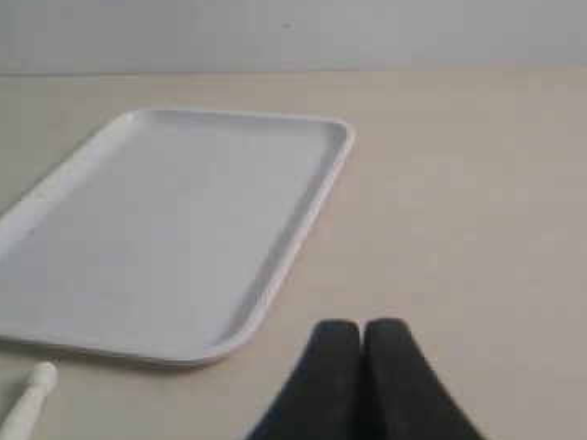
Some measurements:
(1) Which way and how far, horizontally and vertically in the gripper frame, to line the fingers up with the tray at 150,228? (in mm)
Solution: left: 123 mm / down: 141 mm
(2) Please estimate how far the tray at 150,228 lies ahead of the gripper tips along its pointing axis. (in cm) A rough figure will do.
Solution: 35 cm
